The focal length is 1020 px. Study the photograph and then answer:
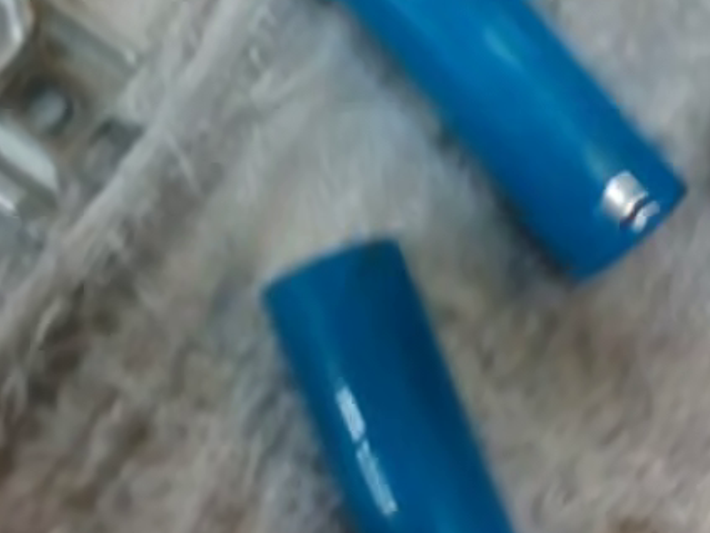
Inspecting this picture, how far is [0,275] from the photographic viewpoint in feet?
0.41

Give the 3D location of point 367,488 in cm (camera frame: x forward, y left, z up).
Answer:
(11.4, -0.1, -2.5)

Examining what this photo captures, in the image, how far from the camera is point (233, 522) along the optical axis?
0.406 feet

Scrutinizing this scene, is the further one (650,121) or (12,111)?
(650,121)

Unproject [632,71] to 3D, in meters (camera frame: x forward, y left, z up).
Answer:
(0.141, -0.039, 0.027)

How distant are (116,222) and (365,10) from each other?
41 millimetres

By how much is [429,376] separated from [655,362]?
35 millimetres

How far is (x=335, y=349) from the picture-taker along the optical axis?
0.12m

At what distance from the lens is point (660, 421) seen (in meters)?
0.13

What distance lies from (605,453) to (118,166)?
0.234 ft

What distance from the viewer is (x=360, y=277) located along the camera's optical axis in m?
0.12

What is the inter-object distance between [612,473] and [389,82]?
2.34 inches

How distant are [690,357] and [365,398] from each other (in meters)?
0.05

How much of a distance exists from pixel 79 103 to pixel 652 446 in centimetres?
8.3

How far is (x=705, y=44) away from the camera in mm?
143

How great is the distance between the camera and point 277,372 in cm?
12.8

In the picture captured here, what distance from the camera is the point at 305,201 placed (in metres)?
0.13

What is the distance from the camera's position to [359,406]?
0.377 feet

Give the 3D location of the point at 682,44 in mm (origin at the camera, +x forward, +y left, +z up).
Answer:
(143, -46, 31)
